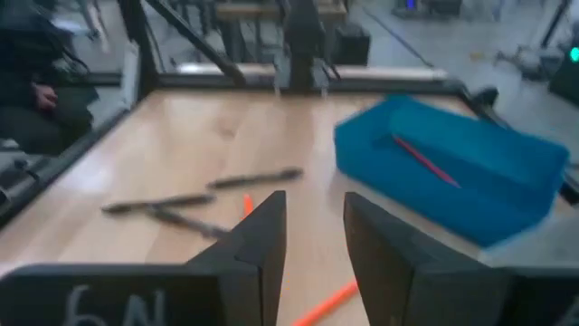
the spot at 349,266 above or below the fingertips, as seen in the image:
below
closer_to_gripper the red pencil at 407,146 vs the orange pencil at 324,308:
the orange pencil
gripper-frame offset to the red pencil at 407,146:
19.1 cm to the right, 9.4 cm down, 38.1 cm forward
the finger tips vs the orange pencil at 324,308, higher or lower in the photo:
higher
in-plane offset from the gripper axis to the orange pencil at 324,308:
2.2 cm to the right, 16.6 cm down
